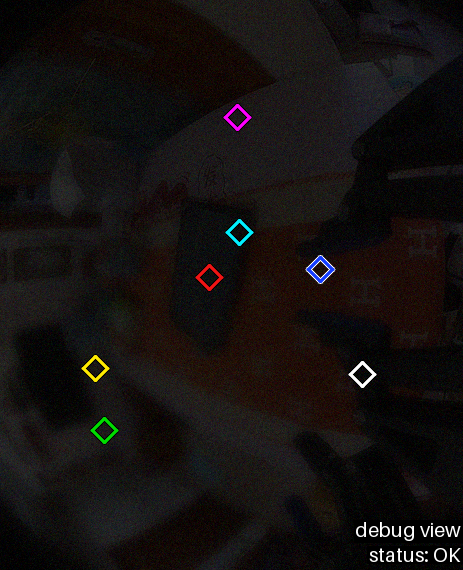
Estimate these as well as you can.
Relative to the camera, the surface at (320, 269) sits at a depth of 32.0 centimetres.
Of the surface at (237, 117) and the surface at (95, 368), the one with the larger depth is the surface at (95, 368).
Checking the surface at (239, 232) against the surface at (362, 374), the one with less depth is the surface at (362, 374).
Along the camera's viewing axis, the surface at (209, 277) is 43.8 centimetres out.
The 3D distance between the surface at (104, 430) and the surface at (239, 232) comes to 277.4 centimetres.
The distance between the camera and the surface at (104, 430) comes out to 171.6 centimetres.
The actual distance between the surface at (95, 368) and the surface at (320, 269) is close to 243.5 centimetres.
